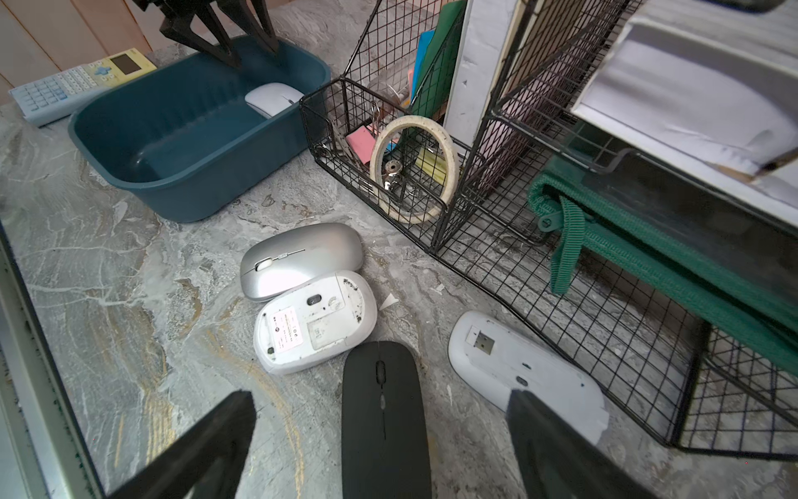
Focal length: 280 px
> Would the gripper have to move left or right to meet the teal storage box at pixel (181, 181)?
left
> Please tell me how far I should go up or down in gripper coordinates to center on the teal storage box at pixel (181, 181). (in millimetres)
26 up
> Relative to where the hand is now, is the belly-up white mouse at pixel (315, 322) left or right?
left
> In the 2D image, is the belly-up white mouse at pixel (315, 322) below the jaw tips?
no
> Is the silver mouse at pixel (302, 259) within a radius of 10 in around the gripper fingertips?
yes
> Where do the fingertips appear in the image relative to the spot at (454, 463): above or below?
above
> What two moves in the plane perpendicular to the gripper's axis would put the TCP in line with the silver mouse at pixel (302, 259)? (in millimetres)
75 to the left; 32 down
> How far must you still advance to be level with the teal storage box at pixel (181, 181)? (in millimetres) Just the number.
178
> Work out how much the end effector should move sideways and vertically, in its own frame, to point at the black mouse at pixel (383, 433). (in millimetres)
1 to the left; 100 down
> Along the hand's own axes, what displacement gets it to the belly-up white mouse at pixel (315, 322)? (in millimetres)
55 to the left; 58 down; 105 forward
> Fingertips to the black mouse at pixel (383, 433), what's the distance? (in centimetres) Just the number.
11.3
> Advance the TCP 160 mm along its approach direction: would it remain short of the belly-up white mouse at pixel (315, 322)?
no
